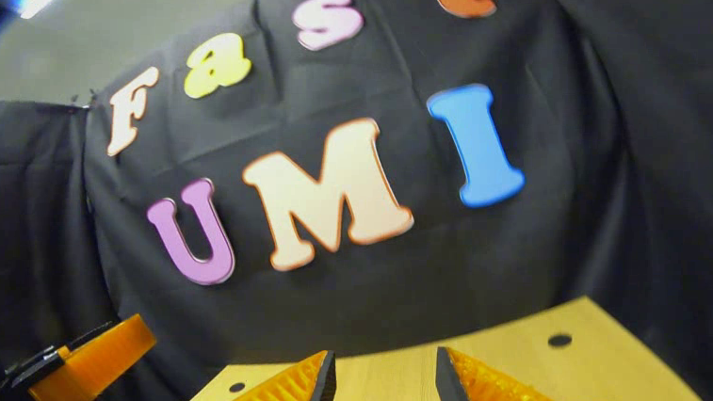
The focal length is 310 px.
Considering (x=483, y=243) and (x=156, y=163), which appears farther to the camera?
(x=156, y=163)

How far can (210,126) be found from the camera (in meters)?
0.854

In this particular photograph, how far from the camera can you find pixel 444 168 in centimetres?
72.1

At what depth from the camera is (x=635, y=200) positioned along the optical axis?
22.87 inches

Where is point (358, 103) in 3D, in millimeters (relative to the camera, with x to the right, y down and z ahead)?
(1, -294, 763)

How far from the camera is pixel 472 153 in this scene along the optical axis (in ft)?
2.290

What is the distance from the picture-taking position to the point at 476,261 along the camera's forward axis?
0.710 metres

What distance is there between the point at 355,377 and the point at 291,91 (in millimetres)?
896

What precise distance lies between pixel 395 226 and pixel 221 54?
85.9cm

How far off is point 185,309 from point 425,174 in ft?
3.138

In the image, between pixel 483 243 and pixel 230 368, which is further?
pixel 230 368

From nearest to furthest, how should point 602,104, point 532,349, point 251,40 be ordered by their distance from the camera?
1. point 532,349
2. point 602,104
3. point 251,40

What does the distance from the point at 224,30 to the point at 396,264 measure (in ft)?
3.468

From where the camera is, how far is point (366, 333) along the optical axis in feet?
2.549

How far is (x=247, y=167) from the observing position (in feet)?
2.730

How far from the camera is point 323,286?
2.610 feet

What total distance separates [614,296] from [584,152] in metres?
0.494

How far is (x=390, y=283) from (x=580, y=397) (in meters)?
0.560

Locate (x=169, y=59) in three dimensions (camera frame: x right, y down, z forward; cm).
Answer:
(-74.0, -64.3, 89.0)

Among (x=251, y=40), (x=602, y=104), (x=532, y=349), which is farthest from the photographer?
(x=251, y=40)

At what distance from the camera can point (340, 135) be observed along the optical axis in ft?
2.530

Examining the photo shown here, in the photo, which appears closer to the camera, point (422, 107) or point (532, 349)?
point (532, 349)

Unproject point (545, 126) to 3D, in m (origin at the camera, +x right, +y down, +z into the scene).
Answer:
(0.483, -0.233, 0.654)
